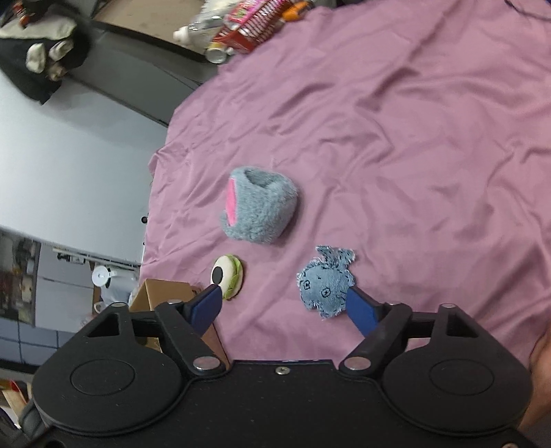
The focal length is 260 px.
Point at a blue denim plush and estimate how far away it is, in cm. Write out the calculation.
Position in the image: (324, 282)
Endpoints: (319, 314), (331, 247)
Size in pixels = √((331 − 319)² + (314 − 247)²) = 68 px
True size ≈ 6.5 cm
Distance from the camera = focal length × true size ÷ size in pixels = 260 × 6.5 ÷ 68 = 24.9 cm
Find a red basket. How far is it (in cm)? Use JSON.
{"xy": [261, 27], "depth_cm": 45.3}
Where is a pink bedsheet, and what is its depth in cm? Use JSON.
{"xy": [406, 117], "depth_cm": 23.1}
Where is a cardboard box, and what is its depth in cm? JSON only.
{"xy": [154, 291], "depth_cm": 31.8}
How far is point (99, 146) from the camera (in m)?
1.17
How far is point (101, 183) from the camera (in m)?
1.19
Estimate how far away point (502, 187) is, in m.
0.16
